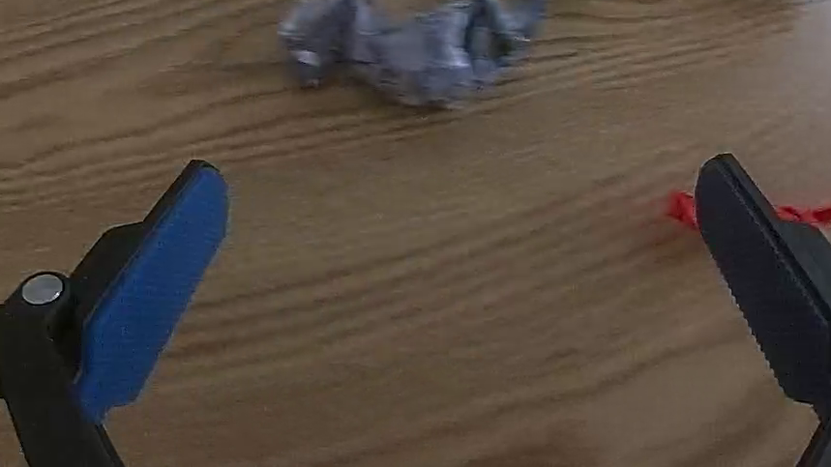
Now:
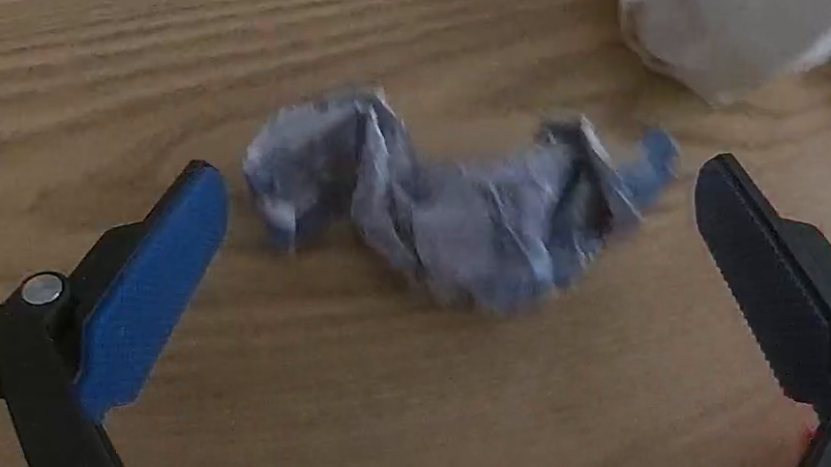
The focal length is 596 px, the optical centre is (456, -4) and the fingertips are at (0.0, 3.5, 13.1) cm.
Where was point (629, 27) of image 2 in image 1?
out of view
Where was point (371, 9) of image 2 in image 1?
out of view
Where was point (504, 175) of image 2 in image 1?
[432, 12]
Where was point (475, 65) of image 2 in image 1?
out of view
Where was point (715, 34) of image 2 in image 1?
out of view
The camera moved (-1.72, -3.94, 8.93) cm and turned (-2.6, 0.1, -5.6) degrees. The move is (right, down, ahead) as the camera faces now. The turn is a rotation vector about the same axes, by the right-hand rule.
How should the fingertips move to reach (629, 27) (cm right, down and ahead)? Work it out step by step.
Match in image 1: out of view, so can't triangulate
Depth ≈ 16.6 cm
Right of the camera ≈ 5.0 cm
Down from the camera ≈ 0.9 cm
From the fingertips = (right, down, depth) − fingertips = (5.0, 0.9, 16.6) − (0.0, 3.5, 13.1) = (5.0, -2.6, 3.5) cm
Between the fingers? no
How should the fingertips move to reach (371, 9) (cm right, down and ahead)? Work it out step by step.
Match in image 1: out of view, so can't triangulate
Depth ≈ 17.9 cm
Right of the camera = (x − centre x) × depth ÷ focal length = (371 − 456) × 17.9 ÷ 596 = -2.6 cm
Down from the camera = (y − centre y) × depth ÷ focal length = (9 − (-4)) × 17.9 ÷ 596 = 0.4 cm
From the fingertips = (right, down, depth) − fingertips = (-2.6, 0.4, 17.9) − (0.0, 3.5, 13.1) = (-2.6, -3.1, 4.8) cm
Between the fingers? no
